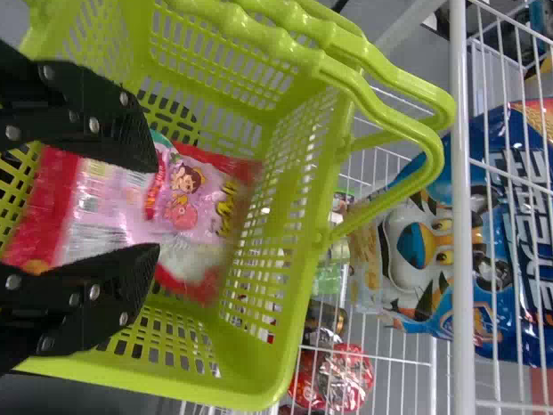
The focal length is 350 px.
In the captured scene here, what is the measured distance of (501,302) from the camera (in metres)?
0.341

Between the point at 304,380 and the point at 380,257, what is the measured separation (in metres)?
0.290

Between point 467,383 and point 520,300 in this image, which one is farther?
point 520,300

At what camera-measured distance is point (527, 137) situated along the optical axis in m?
0.356

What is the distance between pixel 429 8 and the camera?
0.338m

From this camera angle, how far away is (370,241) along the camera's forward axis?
0.468 m

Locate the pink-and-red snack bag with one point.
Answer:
(161, 204)

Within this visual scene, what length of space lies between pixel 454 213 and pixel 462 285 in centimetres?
5.0

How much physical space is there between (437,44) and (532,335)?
75.60 inches

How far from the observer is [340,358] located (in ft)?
1.746

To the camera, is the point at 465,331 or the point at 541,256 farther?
the point at 541,256

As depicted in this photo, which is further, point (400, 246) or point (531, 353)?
point (400, 246)

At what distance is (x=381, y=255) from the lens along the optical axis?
1.474 feet

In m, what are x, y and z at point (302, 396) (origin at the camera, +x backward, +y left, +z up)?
(-0.608, -0.045, -0.330)

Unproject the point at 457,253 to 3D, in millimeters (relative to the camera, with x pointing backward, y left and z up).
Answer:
(-231, -120, -31)

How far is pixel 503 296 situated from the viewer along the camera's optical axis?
0.341 m

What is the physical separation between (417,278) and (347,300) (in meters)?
0.389

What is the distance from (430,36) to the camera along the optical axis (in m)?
1.840
